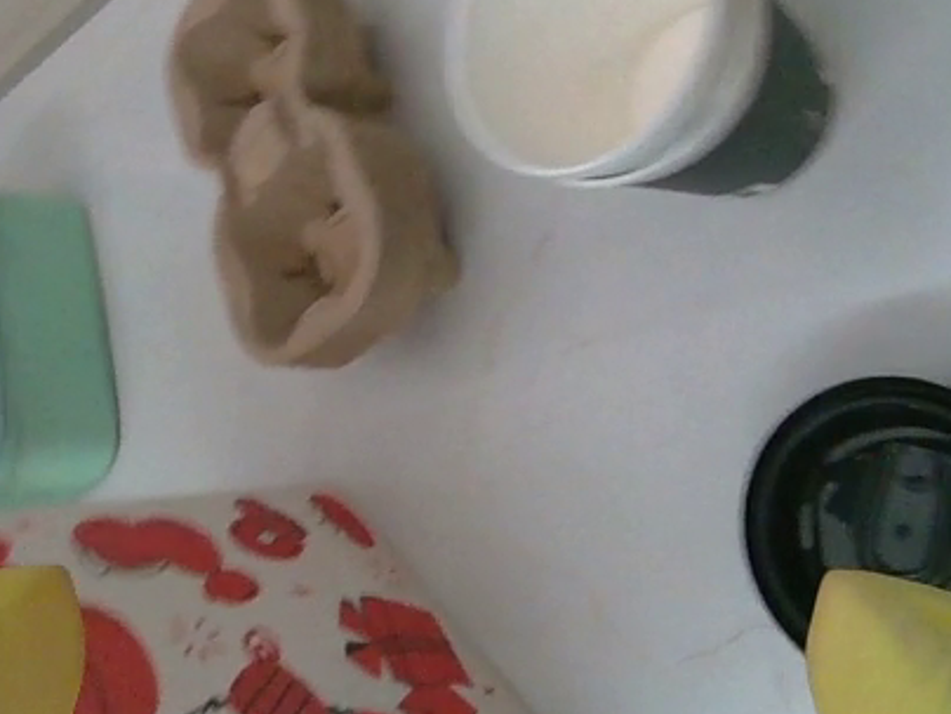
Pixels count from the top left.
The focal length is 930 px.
A person stands in front of the camera, facing it. Which of their hands, left or right, is nearer to the black lid? left
In a horizontally flipped, selfie-style version of this photo, is the black lid on the left or right? left
